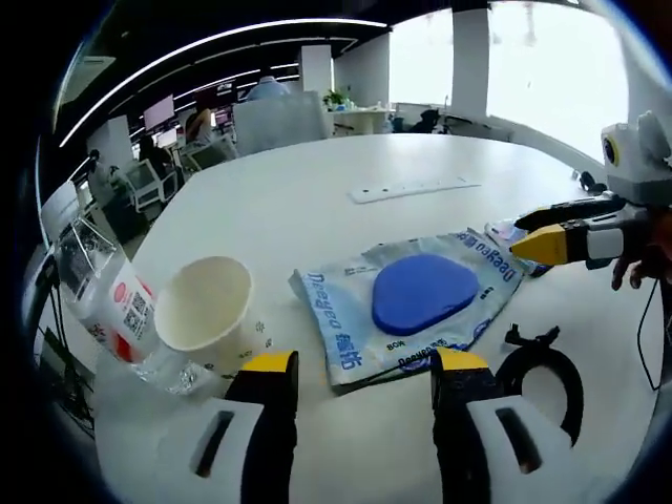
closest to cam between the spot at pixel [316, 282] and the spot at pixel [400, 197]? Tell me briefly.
Looks like the spot at pixel [316, 282].
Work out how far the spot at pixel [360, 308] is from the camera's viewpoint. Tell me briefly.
It's about 18 centimetres away.
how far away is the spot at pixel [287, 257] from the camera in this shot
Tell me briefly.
Roughly 25 centimetres from the viewpoint.
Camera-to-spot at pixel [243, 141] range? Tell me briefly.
About 84 centimetres from the camera.
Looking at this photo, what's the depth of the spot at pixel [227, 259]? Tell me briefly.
Close to 12 centimetres.
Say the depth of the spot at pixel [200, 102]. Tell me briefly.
I'd estimate 182 centimetres.
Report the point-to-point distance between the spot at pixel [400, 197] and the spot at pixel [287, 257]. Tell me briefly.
It comes to 21 centimetres.
